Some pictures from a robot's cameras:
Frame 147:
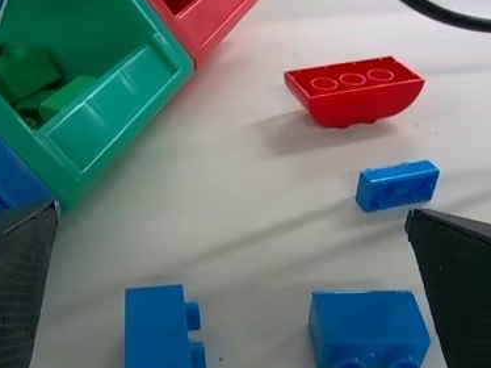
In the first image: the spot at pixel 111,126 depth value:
20.8 cm
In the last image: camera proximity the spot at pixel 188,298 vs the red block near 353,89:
the spot at pixel 188,298
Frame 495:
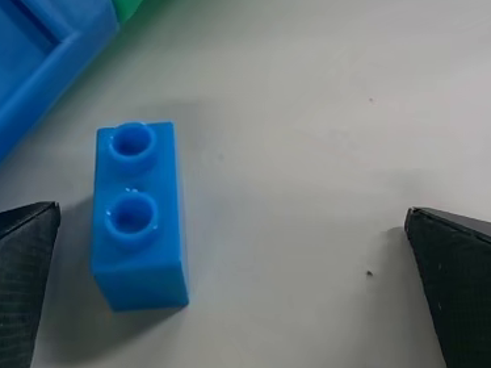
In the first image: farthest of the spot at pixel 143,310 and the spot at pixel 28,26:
the spot at pixel 28,26
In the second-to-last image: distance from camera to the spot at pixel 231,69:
32.3 cm
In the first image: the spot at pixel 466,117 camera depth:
27.9 cm
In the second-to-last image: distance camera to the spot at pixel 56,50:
27.0 cm
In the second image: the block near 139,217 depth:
8.6 cm
